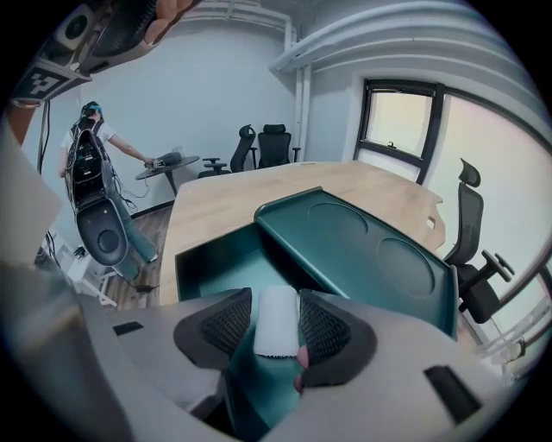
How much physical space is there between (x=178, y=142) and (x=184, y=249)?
1.969 meters

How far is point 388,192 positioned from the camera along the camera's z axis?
1.430 ft

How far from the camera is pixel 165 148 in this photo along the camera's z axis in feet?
4.213

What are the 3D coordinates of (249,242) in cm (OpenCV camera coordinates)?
(-3.9, 2.8, 18.3)

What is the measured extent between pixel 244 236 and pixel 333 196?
15.3 cm

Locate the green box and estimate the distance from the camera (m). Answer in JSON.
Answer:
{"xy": [216, 258], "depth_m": 0.163}

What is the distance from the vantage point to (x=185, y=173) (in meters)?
1.618

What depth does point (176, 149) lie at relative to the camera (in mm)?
1305

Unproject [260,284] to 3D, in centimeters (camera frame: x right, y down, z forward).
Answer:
(-2.2, 8.4, 16.5)

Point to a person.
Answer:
(107, 132)

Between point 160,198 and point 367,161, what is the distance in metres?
3.102

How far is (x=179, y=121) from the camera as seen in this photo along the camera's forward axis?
1.193m

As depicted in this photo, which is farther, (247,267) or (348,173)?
(348,173)

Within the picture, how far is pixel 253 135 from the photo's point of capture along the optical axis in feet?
4.395

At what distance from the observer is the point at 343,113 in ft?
3.965

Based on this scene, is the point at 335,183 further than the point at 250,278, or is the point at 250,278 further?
the point at 335,183

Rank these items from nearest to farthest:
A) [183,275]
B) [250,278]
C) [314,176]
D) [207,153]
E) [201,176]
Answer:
[183,275] → [250,278] → [314,176] → [201,176] → [207,153]

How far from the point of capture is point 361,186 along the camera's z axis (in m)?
0.451

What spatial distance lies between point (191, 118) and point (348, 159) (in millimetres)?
2208
